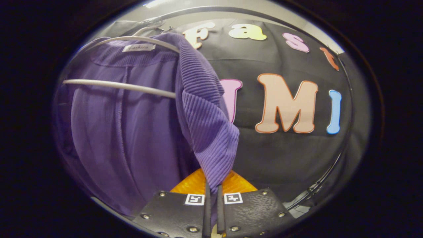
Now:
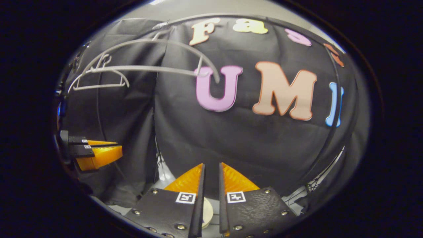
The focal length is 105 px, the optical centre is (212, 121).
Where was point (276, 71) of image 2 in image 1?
[280, 84]
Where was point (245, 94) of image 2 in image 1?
[245, 112]
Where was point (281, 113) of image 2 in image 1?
[285, 129]
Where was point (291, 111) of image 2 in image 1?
[295, 126]
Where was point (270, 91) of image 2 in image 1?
[274, 107]
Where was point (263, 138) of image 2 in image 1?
[267, 156]
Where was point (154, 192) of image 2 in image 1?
on the gripper
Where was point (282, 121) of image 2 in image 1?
[286, 136]
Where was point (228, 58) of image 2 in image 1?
[224, 69]
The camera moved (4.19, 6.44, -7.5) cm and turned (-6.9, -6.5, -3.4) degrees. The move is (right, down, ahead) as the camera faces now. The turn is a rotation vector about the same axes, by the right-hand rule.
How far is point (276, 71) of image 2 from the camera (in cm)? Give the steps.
Match in image 1: (280, 84)
Lens distortion: too large to triangulate
Estimated depth: about 38.5 cm
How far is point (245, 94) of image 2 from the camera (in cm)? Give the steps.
Match in image 1: (245, 112)
Lens distortion: too large to triangulate
Estimated depth: about 50.5 cm
